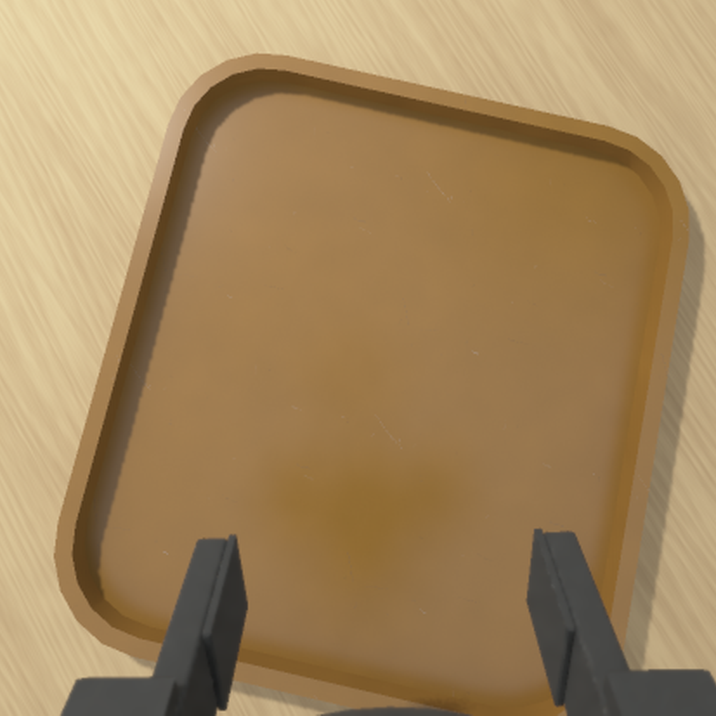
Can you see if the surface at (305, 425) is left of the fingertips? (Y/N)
Y
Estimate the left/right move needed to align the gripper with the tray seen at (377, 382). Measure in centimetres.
left 0.1
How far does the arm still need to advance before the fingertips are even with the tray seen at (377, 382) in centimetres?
9.0
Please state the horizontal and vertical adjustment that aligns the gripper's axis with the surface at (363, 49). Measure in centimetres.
left 0.7; up 10.8
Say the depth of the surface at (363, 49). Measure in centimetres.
24.8
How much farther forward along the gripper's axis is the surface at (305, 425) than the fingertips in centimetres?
8.1
